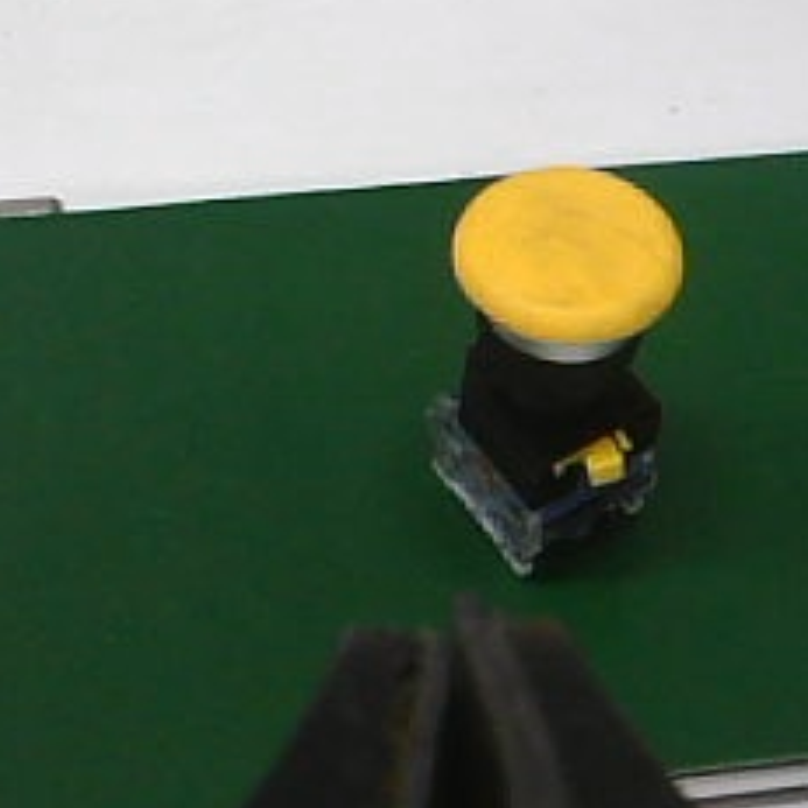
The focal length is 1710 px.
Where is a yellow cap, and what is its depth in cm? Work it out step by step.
Position in the image: (564, 250)
Endpoints: (452, 257), (680, 257)
Size in the image = 680 - 452 = 228 px
Real size ≈ 3.7 cm
Distance = focal length * real size / size in the image = 1710 * 3.7 / 228 = 27.8 cm
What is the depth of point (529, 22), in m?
0.53
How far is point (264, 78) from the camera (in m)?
0.51
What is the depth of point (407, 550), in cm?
32.9
